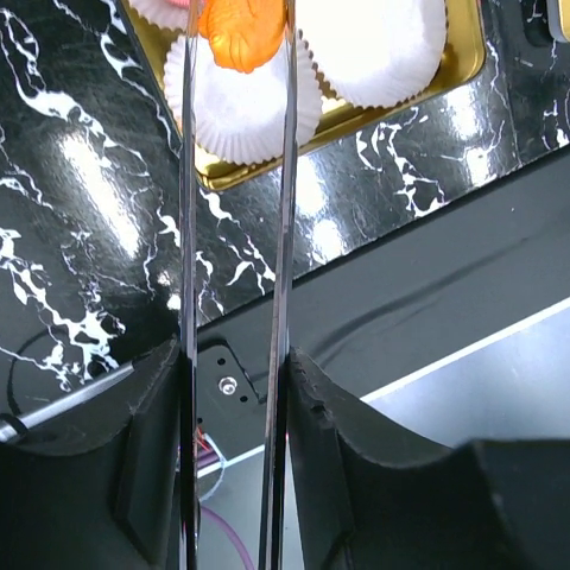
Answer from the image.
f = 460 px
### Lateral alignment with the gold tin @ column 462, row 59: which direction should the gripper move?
Right

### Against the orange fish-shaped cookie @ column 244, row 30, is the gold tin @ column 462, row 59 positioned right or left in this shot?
Right

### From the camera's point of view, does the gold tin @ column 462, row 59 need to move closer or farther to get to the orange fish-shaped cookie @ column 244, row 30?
Closer

